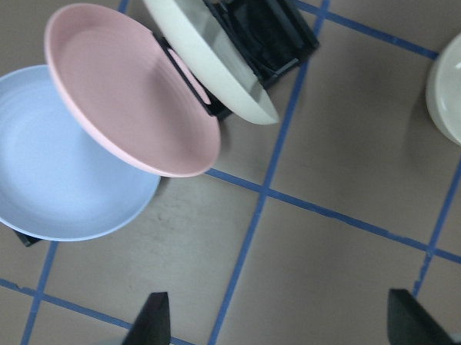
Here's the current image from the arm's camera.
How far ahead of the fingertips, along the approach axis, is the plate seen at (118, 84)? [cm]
The plate seen at (118, 84) is 22.5 centimetres ahead.
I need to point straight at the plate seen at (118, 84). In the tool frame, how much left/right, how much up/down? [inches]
It's 5.9 inches to the left and 4.8 inches up.
